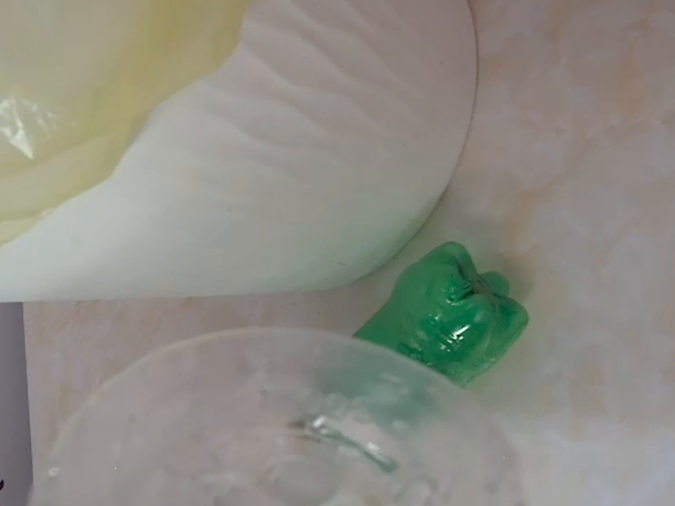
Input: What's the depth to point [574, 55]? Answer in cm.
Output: about 31.0 cm
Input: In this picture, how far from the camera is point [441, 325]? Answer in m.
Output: about 0.281 m
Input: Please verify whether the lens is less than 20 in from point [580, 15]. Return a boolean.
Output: true
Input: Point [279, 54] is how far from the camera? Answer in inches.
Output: about 8.0 in
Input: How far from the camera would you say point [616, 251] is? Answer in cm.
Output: about 28.9 cm
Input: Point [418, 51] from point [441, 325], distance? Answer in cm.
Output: about 11.7 cm
